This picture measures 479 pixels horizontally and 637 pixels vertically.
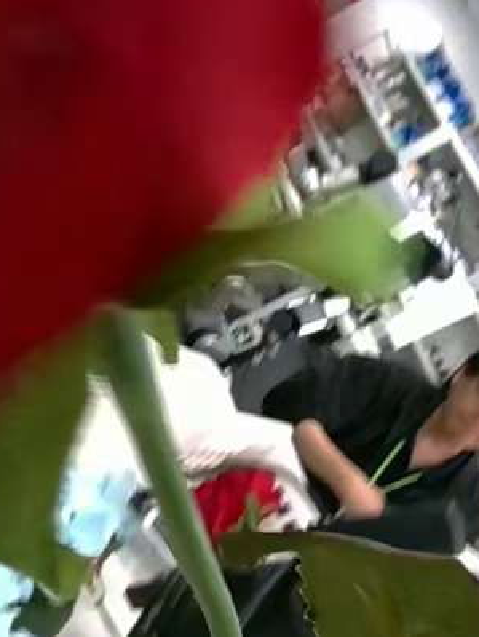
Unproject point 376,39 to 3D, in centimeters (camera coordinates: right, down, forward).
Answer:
(128.6, -262.5, 615.8)

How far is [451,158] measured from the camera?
18.129 ft

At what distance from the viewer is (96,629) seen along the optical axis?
1.708 feet

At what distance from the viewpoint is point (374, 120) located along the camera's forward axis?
19.365ft

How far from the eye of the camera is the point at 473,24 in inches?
230.99

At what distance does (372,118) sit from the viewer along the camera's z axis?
19.389 feet

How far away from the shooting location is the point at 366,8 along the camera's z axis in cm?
630.1

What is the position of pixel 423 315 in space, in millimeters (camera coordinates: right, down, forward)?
(848, -11, 2901)

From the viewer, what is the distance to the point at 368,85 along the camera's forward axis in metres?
6.023

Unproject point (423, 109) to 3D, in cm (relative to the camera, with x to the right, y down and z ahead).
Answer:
(164.3, -185.5, 577.2)

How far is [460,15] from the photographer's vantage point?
19.494 feet

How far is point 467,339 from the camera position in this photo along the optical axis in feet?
16.512
